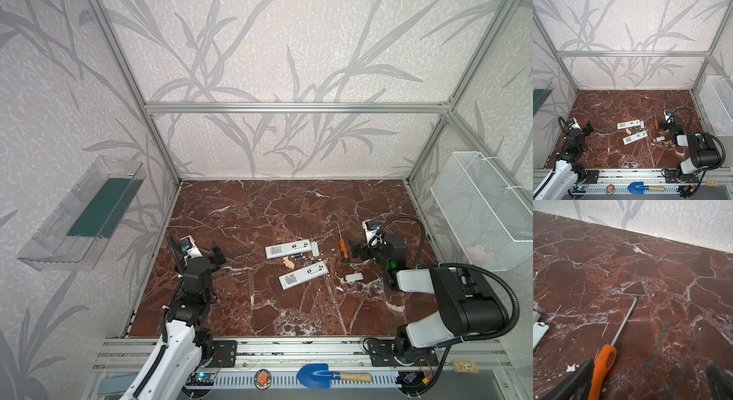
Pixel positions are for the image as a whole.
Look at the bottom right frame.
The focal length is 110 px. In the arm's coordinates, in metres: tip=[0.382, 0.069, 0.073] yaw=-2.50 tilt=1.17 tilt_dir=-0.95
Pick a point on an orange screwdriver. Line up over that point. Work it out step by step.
Orange screwdriver: pixel (605, 361)
Spot straight below the gripper: (644, 378)
Error right in the image ≈ -0.048 m
Error up in the image ≈ 0.015 m
Image right, in the arm's axes = (cos(yaw), sin(yaw)) = (cos(-2.50), sin(-2.50)) = (-0.801, -0.598)
Image up, in the arm's axes = (-sin(yaw), cos(yaw)) = (0.598, -0.801)
Move = error right · image right + error up · image up = -0.048 · (-0.801, -0.598) + 0.015 · (0.598, -0.801) = (0.047, 0.017) m
Target = tip + move = (0.382, 0.069) + (0.047, 0.017) = (0.429, 0.086) m
Length of the move = √(0.047² + 0.017²) = 0.050 m
Lined up before the move (within 0.02 m)? 0.050 ≥ 0.02, so no
